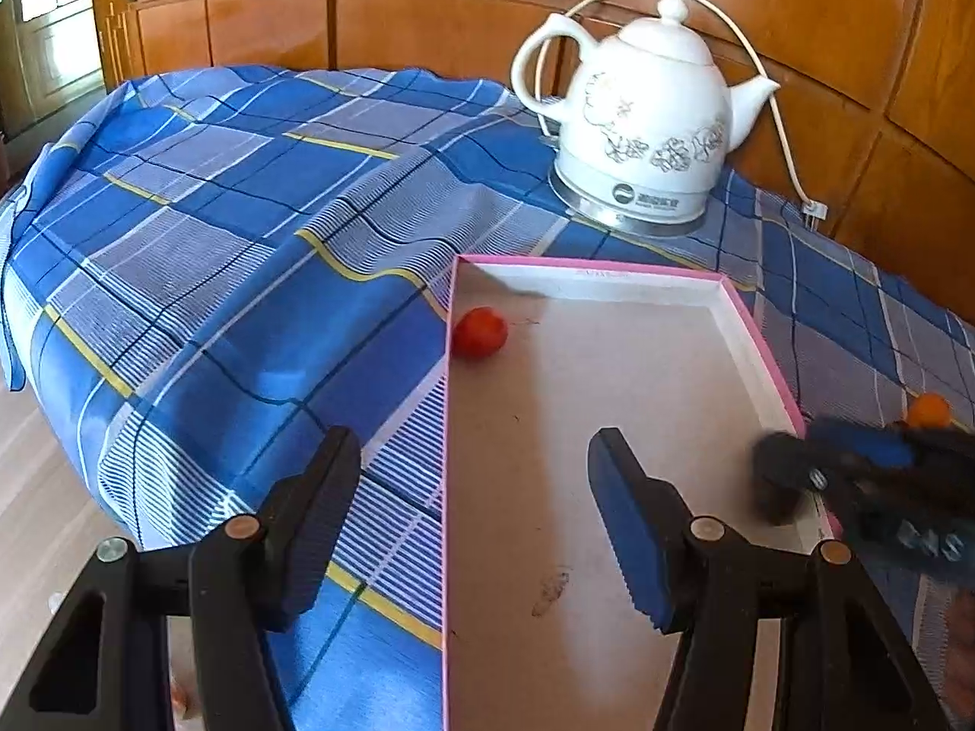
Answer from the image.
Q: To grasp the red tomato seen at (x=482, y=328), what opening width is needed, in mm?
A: 30 millimeters
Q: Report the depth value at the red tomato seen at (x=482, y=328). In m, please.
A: 0.247 meters
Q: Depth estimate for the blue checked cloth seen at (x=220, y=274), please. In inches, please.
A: 11.8 inches
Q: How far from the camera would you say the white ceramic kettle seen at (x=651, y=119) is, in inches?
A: 12.3 inches
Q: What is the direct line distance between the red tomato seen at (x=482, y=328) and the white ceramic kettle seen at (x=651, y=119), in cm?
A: 21.1 centimeters
